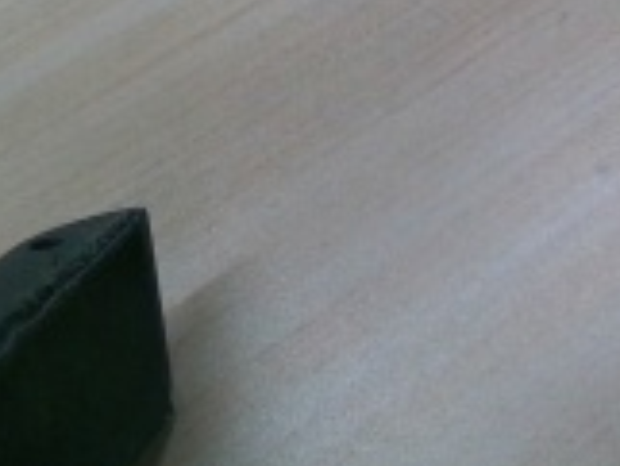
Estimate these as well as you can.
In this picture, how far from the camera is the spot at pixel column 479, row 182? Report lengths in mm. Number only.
108
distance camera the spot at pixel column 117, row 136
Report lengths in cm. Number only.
12.1
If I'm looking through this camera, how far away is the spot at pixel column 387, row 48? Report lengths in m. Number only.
0.119
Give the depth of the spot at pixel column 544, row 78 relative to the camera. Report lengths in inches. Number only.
4.4
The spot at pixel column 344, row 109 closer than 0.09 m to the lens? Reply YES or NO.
NO
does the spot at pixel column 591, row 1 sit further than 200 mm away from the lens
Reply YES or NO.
NO
